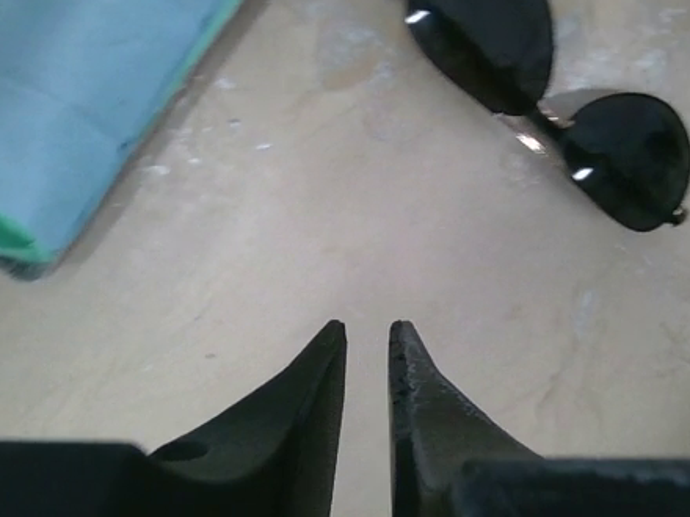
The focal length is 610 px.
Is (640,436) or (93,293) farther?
(640,436)

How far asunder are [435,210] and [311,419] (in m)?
0.163

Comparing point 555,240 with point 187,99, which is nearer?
point 187,99

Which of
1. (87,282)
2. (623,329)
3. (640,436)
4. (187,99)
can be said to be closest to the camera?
(187,99)

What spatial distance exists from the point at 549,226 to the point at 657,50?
0.081 metres

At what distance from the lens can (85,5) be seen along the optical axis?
204mm

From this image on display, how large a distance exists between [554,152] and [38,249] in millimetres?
195

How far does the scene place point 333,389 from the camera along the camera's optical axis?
113 millimetres

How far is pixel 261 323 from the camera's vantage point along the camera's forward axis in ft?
0.836

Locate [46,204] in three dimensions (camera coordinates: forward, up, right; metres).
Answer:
(0.230, 0.020, -0.108)

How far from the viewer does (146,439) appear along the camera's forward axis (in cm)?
27.0

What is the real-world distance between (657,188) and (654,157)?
0.041 feet

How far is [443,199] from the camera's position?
24.0 cm

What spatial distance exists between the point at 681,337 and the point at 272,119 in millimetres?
207

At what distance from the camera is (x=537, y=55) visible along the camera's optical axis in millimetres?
207

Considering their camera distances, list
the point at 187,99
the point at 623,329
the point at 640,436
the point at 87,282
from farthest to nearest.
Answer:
the point at 640,436
the point at 623,329
the point at 87,282
the point at 187,99

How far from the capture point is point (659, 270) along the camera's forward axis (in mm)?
256

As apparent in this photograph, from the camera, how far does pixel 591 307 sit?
10.27 inches

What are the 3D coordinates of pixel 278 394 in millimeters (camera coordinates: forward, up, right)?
(100, -22, -10)

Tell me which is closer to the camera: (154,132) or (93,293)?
(154,132)

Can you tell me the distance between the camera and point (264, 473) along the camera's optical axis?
0.212ft

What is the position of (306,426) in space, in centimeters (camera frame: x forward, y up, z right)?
(8.7, -2.3, -0.5)

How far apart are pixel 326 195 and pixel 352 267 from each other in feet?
0.104
